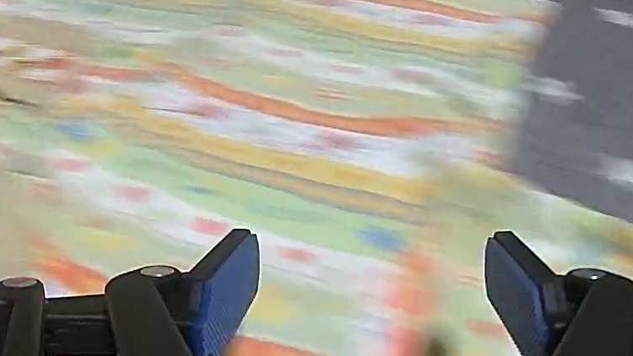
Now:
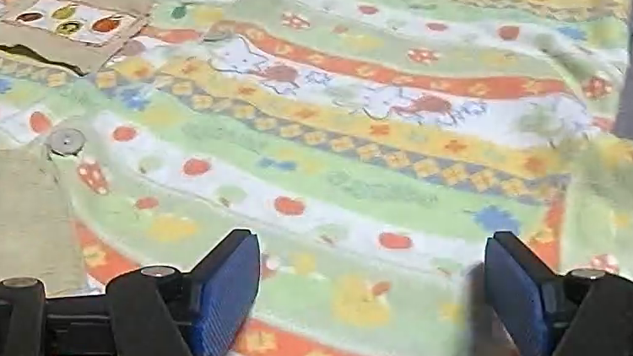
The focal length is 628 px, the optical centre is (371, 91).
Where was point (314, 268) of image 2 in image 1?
hidden
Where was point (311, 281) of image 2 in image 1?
hidden
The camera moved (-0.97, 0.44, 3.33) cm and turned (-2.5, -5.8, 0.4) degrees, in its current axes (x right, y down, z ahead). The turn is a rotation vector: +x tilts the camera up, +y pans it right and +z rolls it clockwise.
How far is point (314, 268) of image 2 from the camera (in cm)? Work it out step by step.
Same point in image 1: hidden, so can't triangulate
Depth by eye ≈ 16.5 cm
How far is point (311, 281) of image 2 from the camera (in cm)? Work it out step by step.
Same point in image 1: hidden, so can't triangulate
Depth by eye ≈ 16.2 cm
